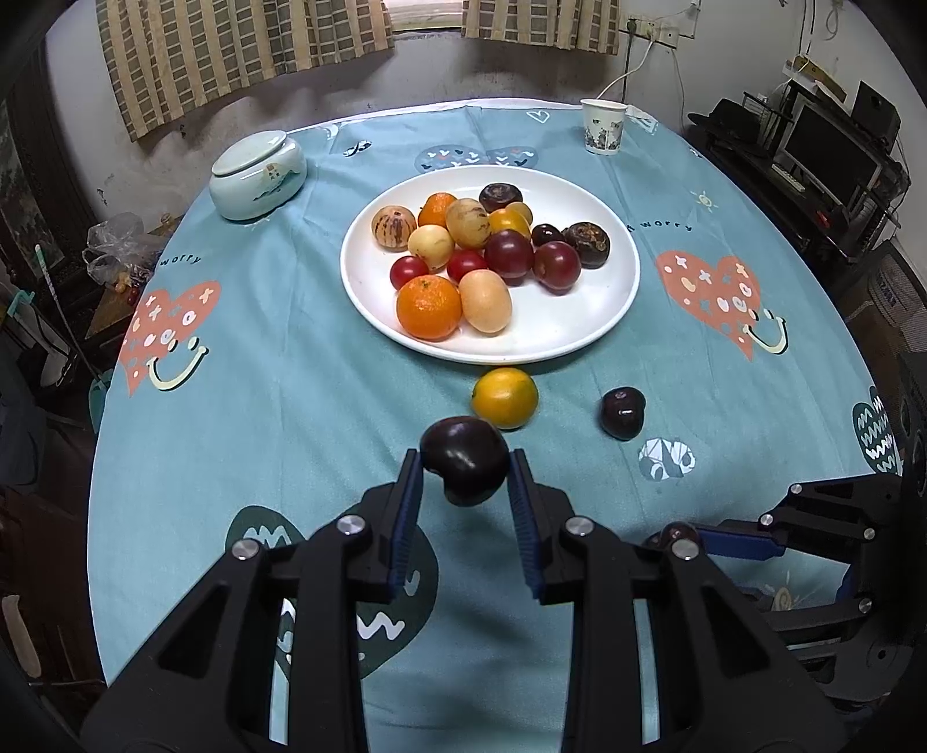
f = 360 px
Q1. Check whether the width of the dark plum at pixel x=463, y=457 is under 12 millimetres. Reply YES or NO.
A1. NO

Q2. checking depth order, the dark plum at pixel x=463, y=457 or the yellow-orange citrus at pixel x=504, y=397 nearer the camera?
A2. dark plum

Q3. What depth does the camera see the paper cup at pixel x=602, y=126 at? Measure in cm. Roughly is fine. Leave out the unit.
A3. 40

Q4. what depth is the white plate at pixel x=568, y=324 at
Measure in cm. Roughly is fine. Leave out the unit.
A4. 27

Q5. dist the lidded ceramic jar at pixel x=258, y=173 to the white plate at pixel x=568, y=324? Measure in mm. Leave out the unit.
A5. 379

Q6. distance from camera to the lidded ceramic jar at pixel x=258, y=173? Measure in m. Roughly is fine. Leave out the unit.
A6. 0.32

